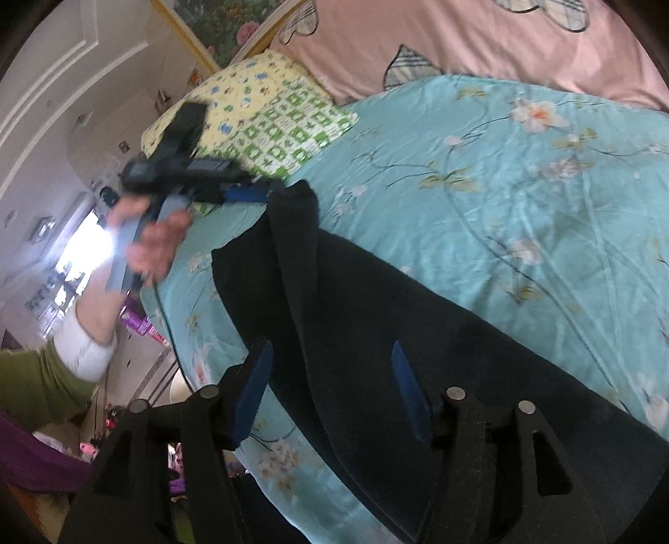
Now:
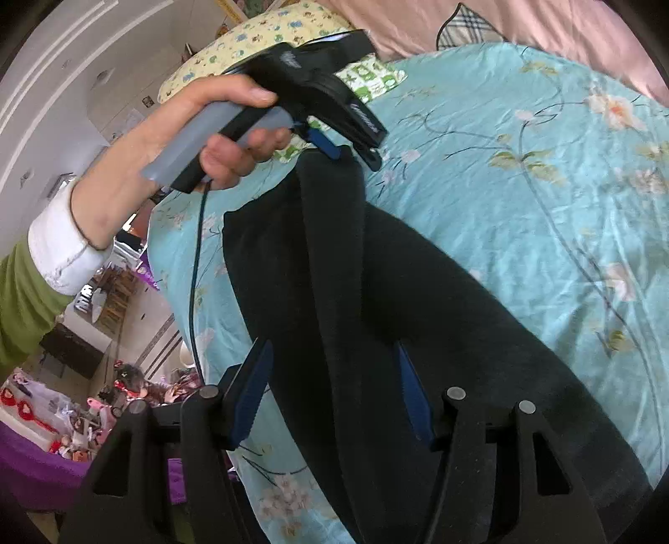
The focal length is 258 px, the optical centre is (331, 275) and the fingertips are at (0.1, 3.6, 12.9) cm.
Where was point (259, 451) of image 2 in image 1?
[256, 427]
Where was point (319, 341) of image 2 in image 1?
[297, 337]
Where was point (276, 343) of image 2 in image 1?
[274, 342]
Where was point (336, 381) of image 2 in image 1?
[309, 364]
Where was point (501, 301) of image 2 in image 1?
[424, 284]
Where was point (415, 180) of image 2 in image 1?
[362, 209]
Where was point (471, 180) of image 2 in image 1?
[403, 202]
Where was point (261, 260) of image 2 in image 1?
[246, 283]
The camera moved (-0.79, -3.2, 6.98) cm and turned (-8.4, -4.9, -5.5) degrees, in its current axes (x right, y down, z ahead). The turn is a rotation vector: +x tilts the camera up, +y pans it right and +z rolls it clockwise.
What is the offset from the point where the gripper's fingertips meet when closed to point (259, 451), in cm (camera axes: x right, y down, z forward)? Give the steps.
Same point in image 1: (256, 427)
Lens distortion: too large to triangulate
Estimated depth ≈ 16.1 cm
Right of the camera ≈ -5.7 cm
Down from the camera ≈ 13.8 cm
Offset = (right, down, depth) - fingertips = (-5.7, 13.8, 16.1) - (0.1, 3.6, 12.9) = (-5.8, 10.2, 3.2) cm
Between the fingers? no
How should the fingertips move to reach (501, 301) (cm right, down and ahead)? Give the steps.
Same point in image 1: (424, 284)
Lens distortion: too large to triangulate
Estimated depth ≈ 14.0 cm
Right of the camera ≈ 11.0 cm
Down from the camera ≈ 1.7 cm
Offset = (right, down, depth) - fingertips = (11.0, 1.7, 14.0) - (0.1, 3.6, 12.9) = (10.9, -1.9, 1.1) cm
Between the fingers? no
